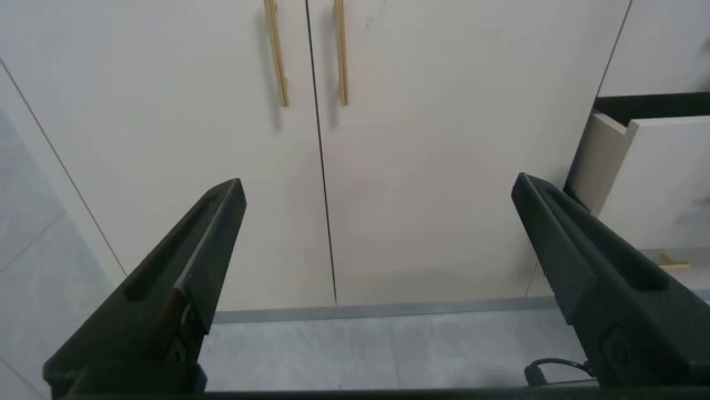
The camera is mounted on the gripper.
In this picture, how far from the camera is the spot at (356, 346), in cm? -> ~76.8 cm.
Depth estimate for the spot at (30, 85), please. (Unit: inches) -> ~18.0 in.
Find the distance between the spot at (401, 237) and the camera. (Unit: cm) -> ~65.3 cm.
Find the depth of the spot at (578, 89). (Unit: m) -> ~0.508 m.
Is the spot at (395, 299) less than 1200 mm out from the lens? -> Yes.
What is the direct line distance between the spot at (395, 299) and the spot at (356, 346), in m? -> ~0.133 m.
